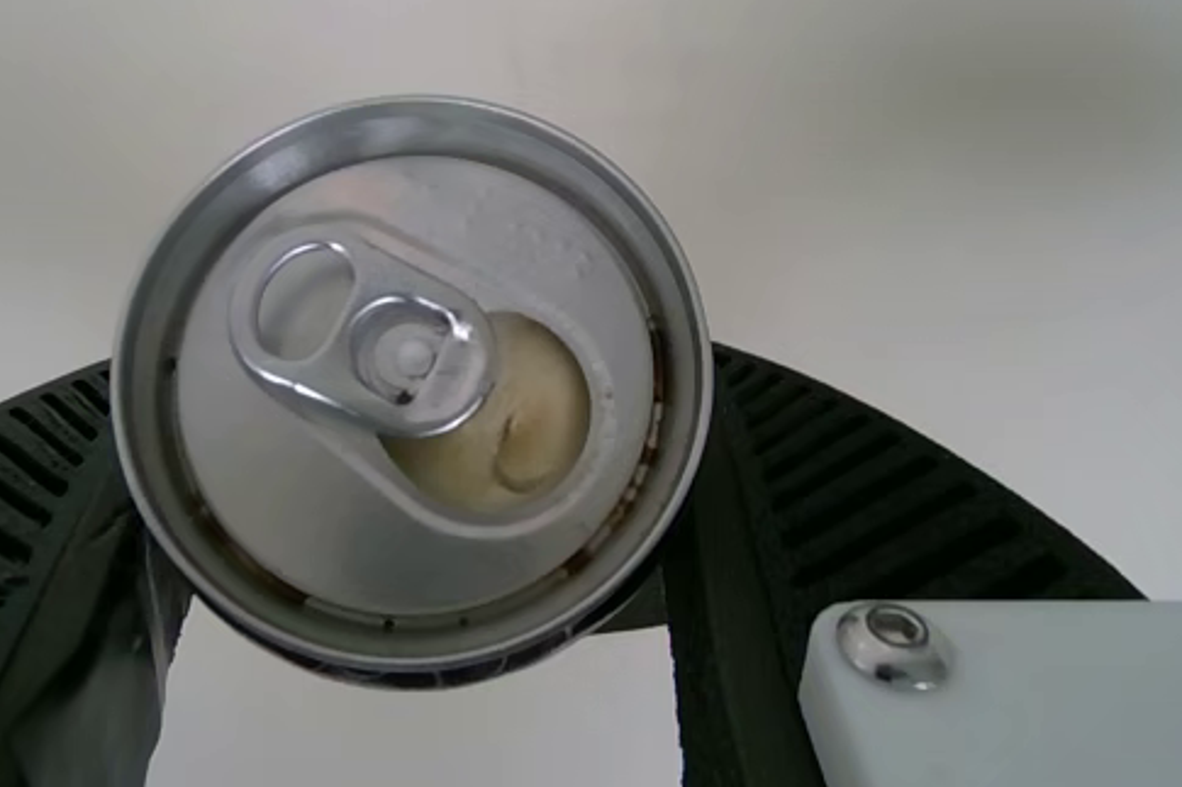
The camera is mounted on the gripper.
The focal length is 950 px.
The purple can near (x=242, y=449) is approximately 63 millimeters in width.
The estimated depth of the purple can near (x=242, y=449) from the camera is 101 millimeters.
